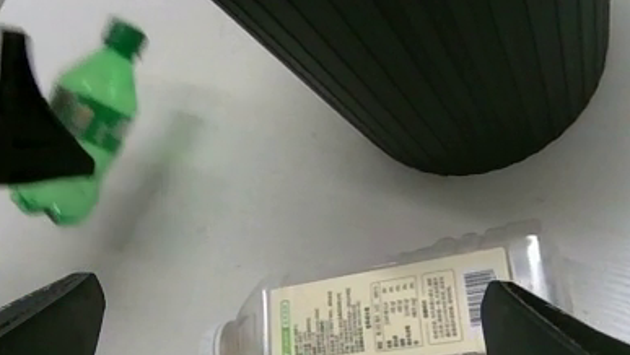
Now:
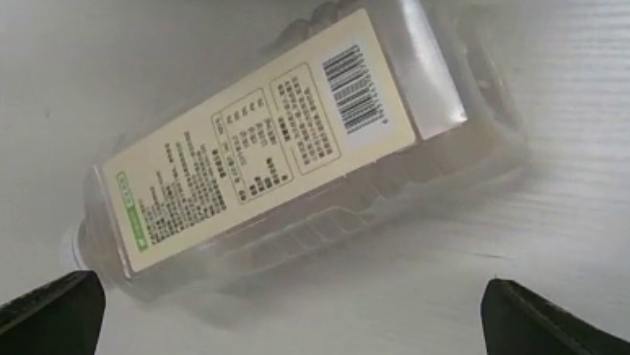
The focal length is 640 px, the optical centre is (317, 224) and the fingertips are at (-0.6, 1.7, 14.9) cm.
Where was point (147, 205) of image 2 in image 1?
[300, 330]
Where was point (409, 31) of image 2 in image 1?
[532, 273]
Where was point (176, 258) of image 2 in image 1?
out of view
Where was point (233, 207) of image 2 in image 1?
[370, 352]
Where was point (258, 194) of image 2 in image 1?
[392, 348]
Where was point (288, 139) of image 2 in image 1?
[426, 317]
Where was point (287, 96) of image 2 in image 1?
[432, 288]
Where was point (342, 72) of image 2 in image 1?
[477, 284]
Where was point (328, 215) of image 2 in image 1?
out of view
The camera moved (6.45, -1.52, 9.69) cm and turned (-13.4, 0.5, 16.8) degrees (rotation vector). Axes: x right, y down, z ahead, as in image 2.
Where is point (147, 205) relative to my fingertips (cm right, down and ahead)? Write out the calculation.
Same point in image 1: (300, 330)
Lens distortion: small
With the camera's turn undone = (300, 330) rotated by (13.4, -0.5, -16.8) degrees = (304, 183)
Parallax in x = 304 - 147 = 157 px
Pixels from centre = 304 - 317 = -13 px
Depth = (focal length * move right - pixels from centre * move ahead) / parallax = (640 * 6.45 - (-13) * 9.69) / 157 = (4128 - (-125.97)) / 157 = 4253.97 / 157 = 27.1 cm
Right of the camera = (x - centre x) * depth / focal length = (147 - 317) * 27.1 / 640 = -7.2 cm
Down from the camera = (y - centre y) * depth / focal length = (205 - 224) * 27.1 / 640 = -0.8 cm
From the fingertips = (right, down, depth) - fingertips = (-7.2, -0.8, 27.1) - (-0.6, 1.7, 14.9) = (-6.6, -2.5, 12.2) cm
If I closed now, would that point be between the fingertips? no
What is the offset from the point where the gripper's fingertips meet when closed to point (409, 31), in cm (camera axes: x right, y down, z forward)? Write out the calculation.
Same point in image 1: (532, 273)
Lens distortion: small
With the camera's turn undone = (532, 273) rotated by (13.4, -0.5, -16.8) degrees = (513, 59)
Parallax in x = 513 - 409 = 104 px
Pixels from centre = 513 - 317 = 196 px
Depth = (focal length * move right - pixels from centre * move ahead) / parallax = (640 * 6.45 - 196 * 9.69) / 104 = (4128 - 1899.24) / 104 = 2228.76 / 104 = 21.4 cm
Right of the camera = (x - centre x) * depth / focal length = (409 - 317) * 21.4 / 640 = 3.1 cm
Down from the camera = (y - centre y) * depth / focal length = (31 - 224) * 21.4 / 640 = -6.5 cm
From the fingertips = (right, down, depth) - fingertips = (3.1, -6.5, 21.4) - (-0.6, 1.7, 14.9) = (3.7, -8.2, 6.5) cm
If I closed now, would that point be between the fingertips? no
